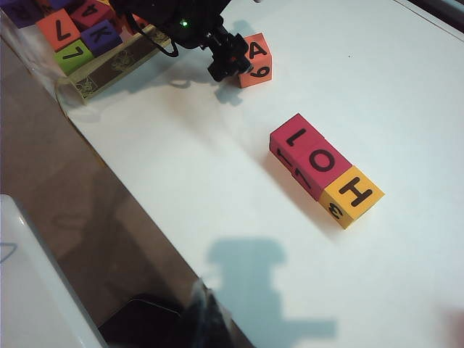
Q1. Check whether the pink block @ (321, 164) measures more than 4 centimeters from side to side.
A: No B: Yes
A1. B

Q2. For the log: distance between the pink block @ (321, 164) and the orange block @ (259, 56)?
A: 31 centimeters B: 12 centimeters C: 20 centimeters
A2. C

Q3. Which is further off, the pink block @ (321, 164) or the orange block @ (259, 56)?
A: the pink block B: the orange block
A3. B

